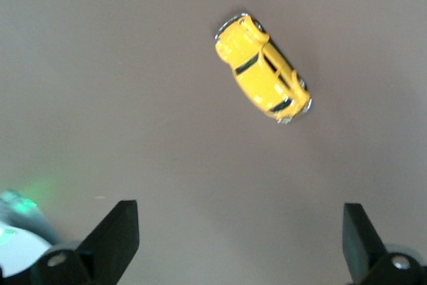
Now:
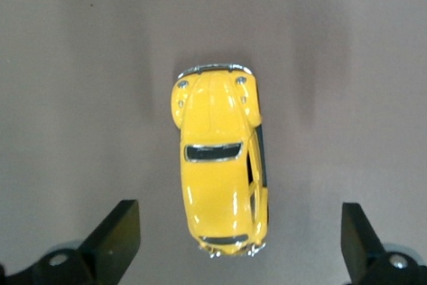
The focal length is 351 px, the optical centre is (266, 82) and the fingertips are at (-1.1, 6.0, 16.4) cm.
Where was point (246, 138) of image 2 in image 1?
[260, 49]
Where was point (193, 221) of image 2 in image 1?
[258, 100]
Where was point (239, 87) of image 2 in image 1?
[243, 26]
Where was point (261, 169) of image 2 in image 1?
[282, 60]
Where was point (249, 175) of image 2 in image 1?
[271, 67]
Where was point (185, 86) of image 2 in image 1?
[219, 40]
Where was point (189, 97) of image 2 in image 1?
[223, 44]
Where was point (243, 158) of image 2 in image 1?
[262, 60]
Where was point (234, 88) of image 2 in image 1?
[241, 28]
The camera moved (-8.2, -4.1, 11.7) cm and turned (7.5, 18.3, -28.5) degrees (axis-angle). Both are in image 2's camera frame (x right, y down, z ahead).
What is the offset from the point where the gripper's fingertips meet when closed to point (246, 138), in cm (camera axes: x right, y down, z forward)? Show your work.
Match in image 1: (260, 49)
Lens distortion: small
With the camera's turn undone = (260, 49) rotated by (-7.5, -18.3, 28.5) degrees = (154, 66)
Disparity in x = 154 - 246 = -92 px
Pixels from centre = 154 - 266 = -112 px
Depth = (focal length * move right - pixels from centre * move ahead) / disparity = (351 * (-8.2) - (-112) * 11.7) / (-92) = (-2878.2 - (-1310.4)) / (-92) = -1567.8 / (-92) = 17.0 cm
Right of the camera = (x - centre x) * depth / focal length = (246 - 266) * 17.0 / 351 = -1.0 cm
Down from the camera = (y - centre y) * depth / focal length = (138 - 82) * 17.0 / 351 = 2.7 cm
Offset = (right, down, depth) - fingertips = (-1.0, 2.7, 17.0) - (-1.1, 6.0, 16.4) = (0.1, -3.3, 0.6) cm
Is that point where the fingertips would close? no
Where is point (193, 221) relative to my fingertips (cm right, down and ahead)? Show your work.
Match in image 1: (258, 100)
Lens distortion: small
With the camera's turn undone = (258, 100) rotated by (-7.5, -18.3, 28.5) degrees = (124, 112)
Disparity in y = 112 - 221 = -109 px
Pixels from centre = 112 - 82 = 30 px
Depth = (focal length * move down - pixels from centre * move ahead) / disparity = (351 * (-4.1) - 30 * 11.7) / (-109) = (-1439.1 - 351) / (-109) = -1790.1 / (-109) = 16.4 cm
Right of the camera = (x - centre x) * depth / focal length = (193 - 266) * 16.4 / 351 = -3.4 cm
Down from the camera = (y - centre y) * depth / focal length = (221 - 82) * 16.4 / 351 = 6.5 cm
Offset = (right, down, depth) - fingertips = (-3.4, 6.5, 16.4) - (-1.1, 6.0, 16.4) = (-2.3, 0.5, 0.0) cm
Is that point where the fingertips would close? maybe
